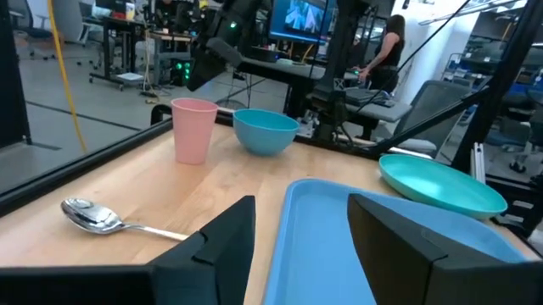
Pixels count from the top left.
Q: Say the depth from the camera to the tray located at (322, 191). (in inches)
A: 19.6
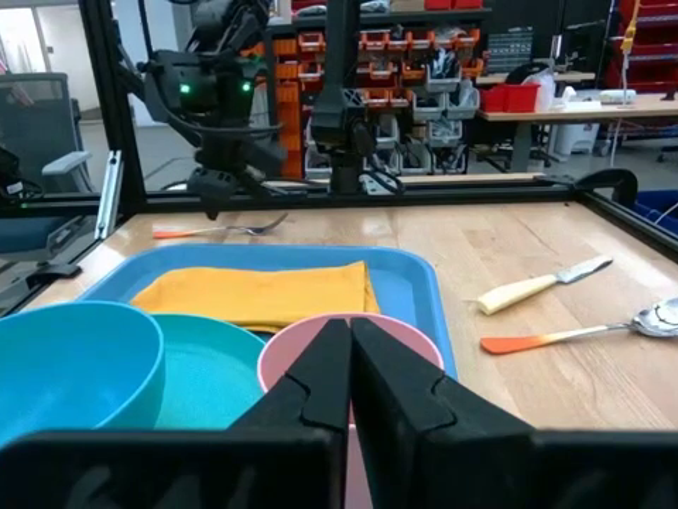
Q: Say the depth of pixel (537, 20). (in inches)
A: 147.0
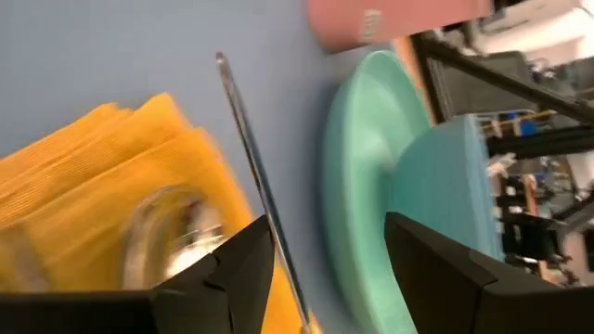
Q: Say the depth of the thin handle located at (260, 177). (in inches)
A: 6.3
